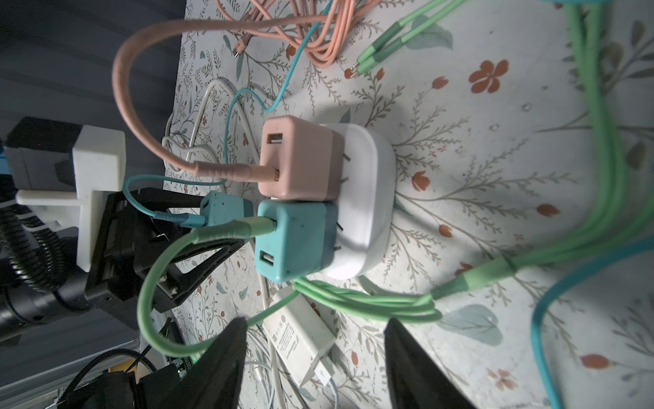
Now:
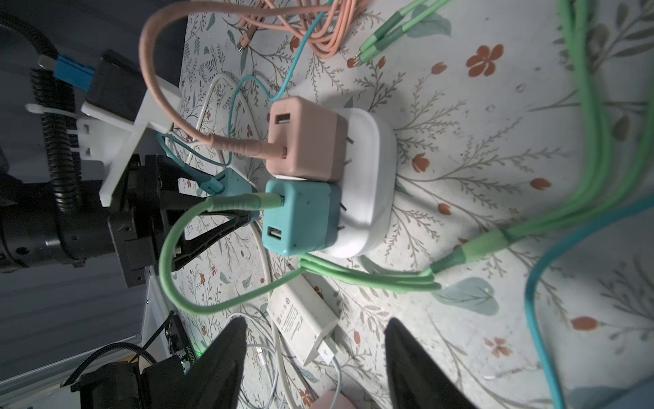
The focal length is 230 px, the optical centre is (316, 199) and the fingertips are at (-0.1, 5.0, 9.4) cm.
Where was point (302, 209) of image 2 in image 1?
[296, 233]
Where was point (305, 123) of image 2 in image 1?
[298, 144]
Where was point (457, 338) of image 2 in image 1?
[458, 366]
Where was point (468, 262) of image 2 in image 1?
[470, 289]
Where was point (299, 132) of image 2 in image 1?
[292, 154]
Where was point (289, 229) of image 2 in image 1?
[282, 255]
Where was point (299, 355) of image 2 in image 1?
[295, 375]
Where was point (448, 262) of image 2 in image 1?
[449, 289]
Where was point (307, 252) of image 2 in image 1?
[301, 276]
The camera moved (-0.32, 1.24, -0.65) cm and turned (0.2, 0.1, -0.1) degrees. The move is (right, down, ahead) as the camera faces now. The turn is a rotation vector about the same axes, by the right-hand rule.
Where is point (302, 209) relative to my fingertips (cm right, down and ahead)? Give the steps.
Same point in image 1: (296, 233)
Lens distortion: small
With the camera's turn undone = (296, 233) rotated by (-0.2, -0.1, 0.1) degrees = (296, 234)
Disparity in y = 234 − 209 = 25 px
Pixels from centre = 234 − 199 = 35 px
Depth = (focal length × move down − pixels from centre × move ahead) / disparity = (230 × 1.24 − 35 × (-0.65)) / 25 = (285.2 − (-22.75)) / 25 = 307.95 / 25 = 12.3 cm
Right of the camera = (x − centre x) × depth / focal length = (302 − 316) × 12.3 / 230 = -0.7 cm
Down from the camera = (y − centre y) × depth / focal length = (209 − 199) × 12.3 / 230 = 0.5 cm
From the fingertips = (right, down, depth) − fingertips = (-0.7, 0.5, 12.3) − (-0.1, 5.0, 9.4) = (-0.6, -4.5, 2.9) cm
If I closed now, would that point be between the fingertips? no
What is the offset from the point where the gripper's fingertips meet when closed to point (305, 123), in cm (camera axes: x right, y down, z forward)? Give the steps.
Same point in image 1: (298, 144)
Lens distortion: small
With the camera's turn undone = (298, 144) rotated by (-0.2, -0.1, 0.1) degrees = (298, 145)
Disparity in y = 145 − 123 = 22 px
Pixels from centre = 145 − 199 = -54 px
Depth = (focal length × move down − pixels from centre × move ahead) / disparity = (230 × 1.24 − (-54) × (-0.65)) / 22 = (285.2 − 35.1) / 22 = 250.1 / 22 = 11.4 cm
Right of the camera ≈ -0.5 cm
Down from the camera ≈ -3.5 cm
From the fingertips = (right, down, depth) − fingertips = (-0.5, -3.5, 11.4) − (-0.1, 5.0, 9.4) = (-0.4, -8.5, 2.0) cm
If I closed now, would that point be between the fingertips? no
